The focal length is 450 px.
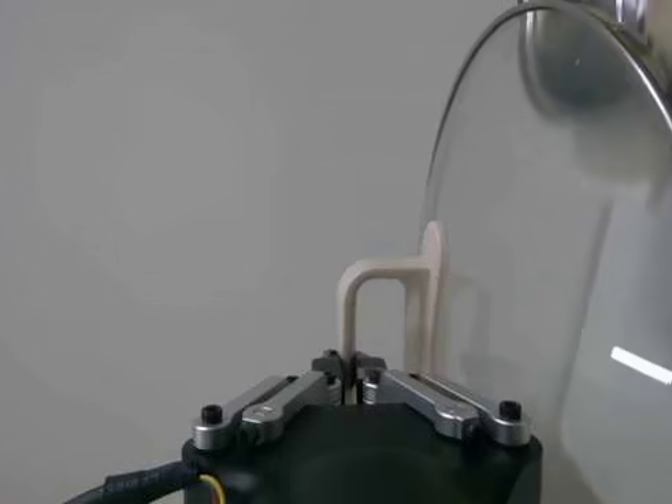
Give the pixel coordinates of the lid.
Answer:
[593, 275]

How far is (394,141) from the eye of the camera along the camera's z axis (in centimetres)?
55.9

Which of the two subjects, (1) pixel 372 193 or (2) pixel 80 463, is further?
(2) pixel 80 463

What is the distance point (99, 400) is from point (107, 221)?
0.27 m

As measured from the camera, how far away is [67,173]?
56.4cm

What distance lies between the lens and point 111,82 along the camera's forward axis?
53.9 centimetres

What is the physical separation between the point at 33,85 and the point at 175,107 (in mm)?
176

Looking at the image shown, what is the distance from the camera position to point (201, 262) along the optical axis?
597 millimetres

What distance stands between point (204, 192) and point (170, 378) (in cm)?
27.5

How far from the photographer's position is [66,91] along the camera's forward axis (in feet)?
1.77

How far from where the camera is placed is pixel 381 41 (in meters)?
0.53

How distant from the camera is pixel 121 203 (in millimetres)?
574

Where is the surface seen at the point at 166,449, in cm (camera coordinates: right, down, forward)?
(-25.4, 29.6, 66.0)

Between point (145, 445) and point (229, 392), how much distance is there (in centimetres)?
16.5

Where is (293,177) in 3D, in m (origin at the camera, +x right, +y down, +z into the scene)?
(-0.054, -0.094, 0.570)

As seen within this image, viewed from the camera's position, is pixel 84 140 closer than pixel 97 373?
Yes

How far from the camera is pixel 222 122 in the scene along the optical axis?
0.55m

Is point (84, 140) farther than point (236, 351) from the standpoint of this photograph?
No
